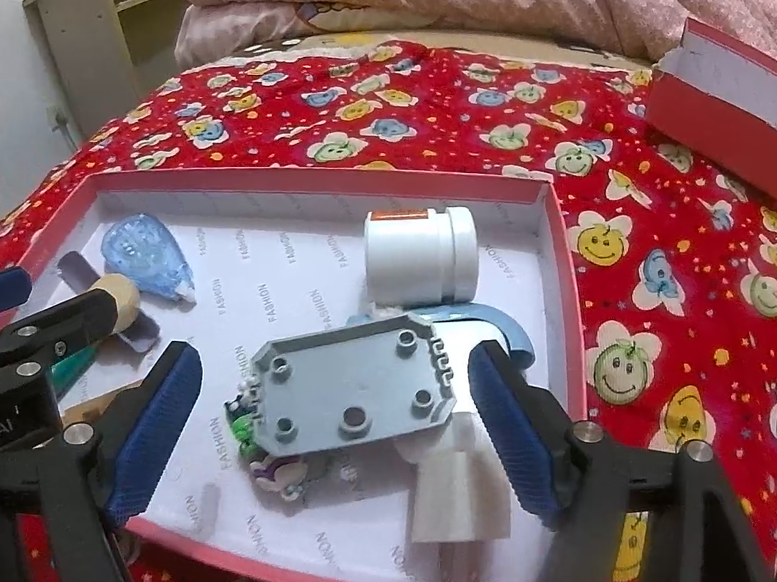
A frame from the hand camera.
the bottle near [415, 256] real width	4 centimetres.
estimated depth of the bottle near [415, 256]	16 centimetres.
